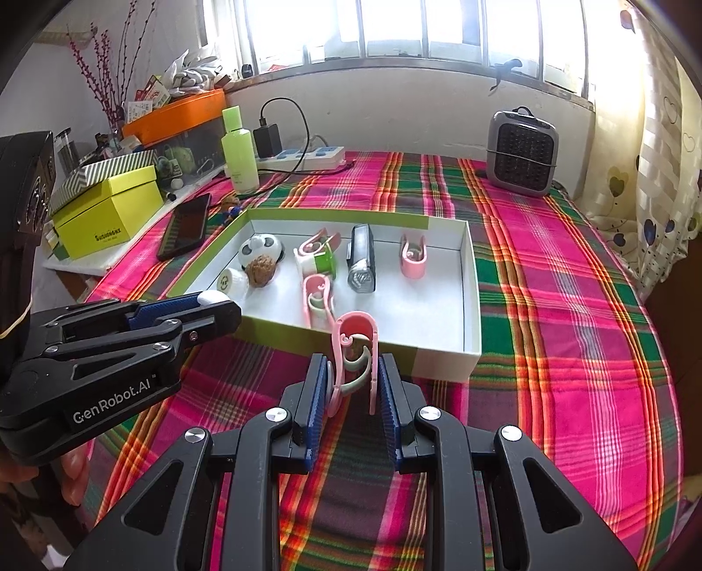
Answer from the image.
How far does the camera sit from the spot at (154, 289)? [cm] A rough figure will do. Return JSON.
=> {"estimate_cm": 26}
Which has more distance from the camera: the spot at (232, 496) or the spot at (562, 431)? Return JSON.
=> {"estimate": "spot at (562, 431)"}
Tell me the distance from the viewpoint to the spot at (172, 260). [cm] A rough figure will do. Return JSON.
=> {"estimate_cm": 30}
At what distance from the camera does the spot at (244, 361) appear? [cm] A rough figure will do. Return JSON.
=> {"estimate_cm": 19}
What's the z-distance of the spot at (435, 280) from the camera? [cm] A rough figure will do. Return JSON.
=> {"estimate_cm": 23}
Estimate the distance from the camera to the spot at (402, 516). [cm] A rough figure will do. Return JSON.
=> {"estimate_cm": 11}
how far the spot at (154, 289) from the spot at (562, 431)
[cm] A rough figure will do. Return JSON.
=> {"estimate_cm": 41}
